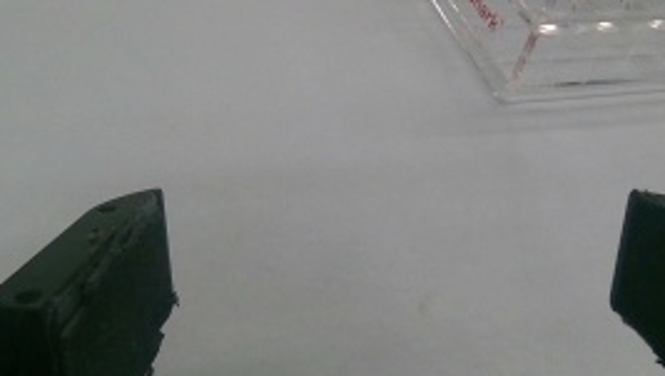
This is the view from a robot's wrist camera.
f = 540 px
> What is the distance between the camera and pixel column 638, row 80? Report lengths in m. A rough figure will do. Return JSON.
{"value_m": 0.22}
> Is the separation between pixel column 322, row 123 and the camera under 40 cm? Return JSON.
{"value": true}
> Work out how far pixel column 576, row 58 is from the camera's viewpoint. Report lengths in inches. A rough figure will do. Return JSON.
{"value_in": 9}
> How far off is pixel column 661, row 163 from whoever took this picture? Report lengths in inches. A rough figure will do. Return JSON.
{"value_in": 8}
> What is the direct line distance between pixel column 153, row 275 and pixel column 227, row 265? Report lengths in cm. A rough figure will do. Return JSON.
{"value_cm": 6}
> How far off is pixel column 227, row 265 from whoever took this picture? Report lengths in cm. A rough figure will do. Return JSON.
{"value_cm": 14}
